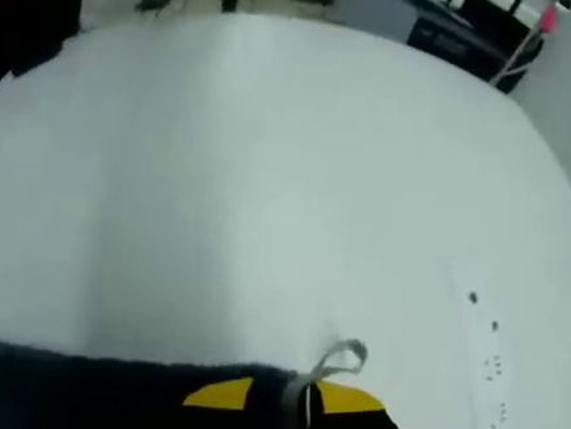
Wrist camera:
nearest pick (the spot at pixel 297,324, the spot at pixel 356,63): The spot at pixel 297,324
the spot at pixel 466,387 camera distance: 138mm
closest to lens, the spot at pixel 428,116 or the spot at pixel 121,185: The spot at pixel 121,185
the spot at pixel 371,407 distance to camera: 79mm
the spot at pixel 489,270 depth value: 196mm
